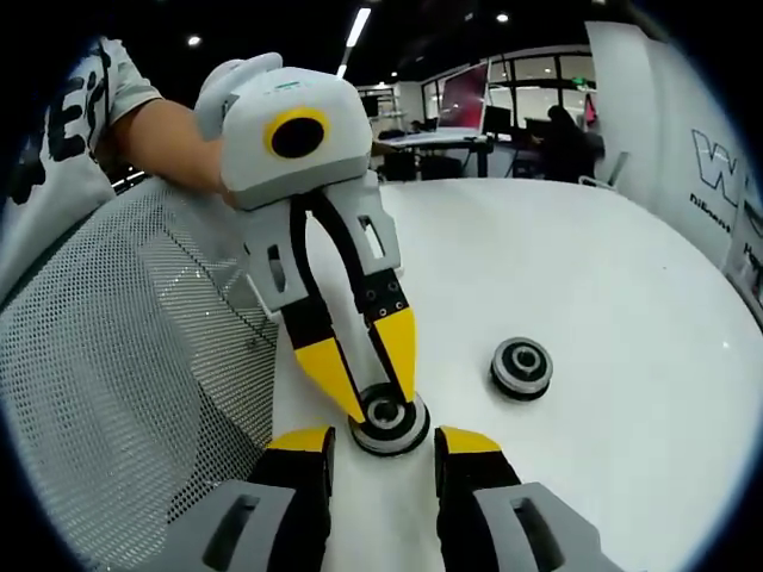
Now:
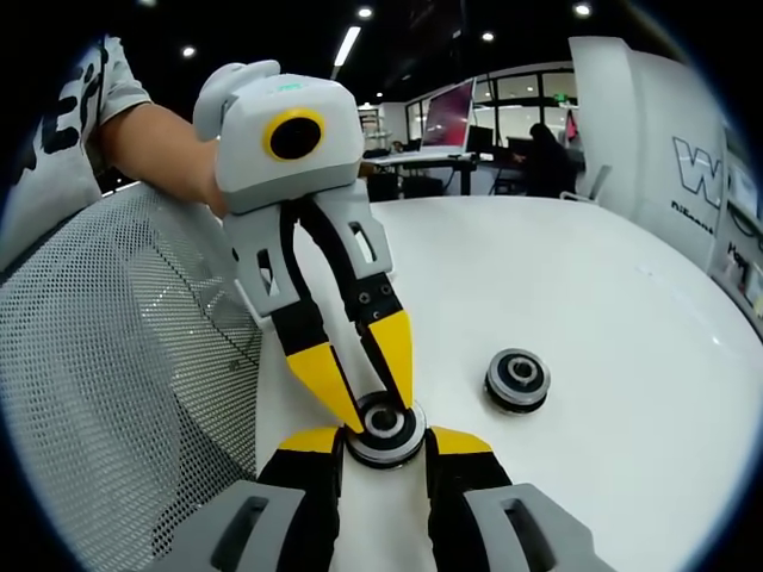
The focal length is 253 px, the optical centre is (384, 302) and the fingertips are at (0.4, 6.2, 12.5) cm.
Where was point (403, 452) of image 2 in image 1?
[404, 443]
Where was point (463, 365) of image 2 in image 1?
[469, 351]
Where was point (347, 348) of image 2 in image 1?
[356, 339]
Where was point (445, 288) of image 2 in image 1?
[455, 276]
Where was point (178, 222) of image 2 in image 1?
[191, 211]
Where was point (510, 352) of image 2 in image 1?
[515, 340]
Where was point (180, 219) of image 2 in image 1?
[194, 209]
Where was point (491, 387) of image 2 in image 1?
[496, 375]
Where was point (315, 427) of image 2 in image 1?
[312, 423]
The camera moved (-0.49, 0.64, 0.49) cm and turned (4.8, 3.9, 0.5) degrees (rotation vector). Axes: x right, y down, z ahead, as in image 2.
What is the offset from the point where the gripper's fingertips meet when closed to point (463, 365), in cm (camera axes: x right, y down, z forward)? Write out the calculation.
Same point in image 1: (469, 351)
Lens distortion: too large to triangulate
Estimated depth ≈ 16.5 cm
Right of the camera ≈ 5.4 cm
Down from the camera ≈ 4.3 cm
Offset = (right, down, depth) − fingertips = (5.4, 4.3, 16.5) − (0.4, 6.2, 12.5) = (5.0, -1.9, 4.0) cm
Is that point where the fingertips would close? no
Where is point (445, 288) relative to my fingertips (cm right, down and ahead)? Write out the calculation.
Same point in image 1: (455, 276)
Lens distortion: small
With the camera's turn undone = (455, 276) rotated by (-4.8, -3.9, -0.5) degrees = (436, 297)
Disparity in x = 436 − 445 = -9 px, too small to triangulate
Estimated depth ≈ 24.4 cm
Right of the camera = (x − centre x) × depth / focal length = (445 − 384) × 24.4 / 253 = 5.9 cm
Down from the camera = (y − centre y) × depth / focal length = (288 − 302) × 24.4 / 253 = -1.4 cm
Offset = (right, down, depth) − fingertips = (5.9, -1.4, 24.4) − (0.4, 6.2, 12.5) = (5.5, -7.6, 11.9) cm
Is that point where the fingertips would close? no
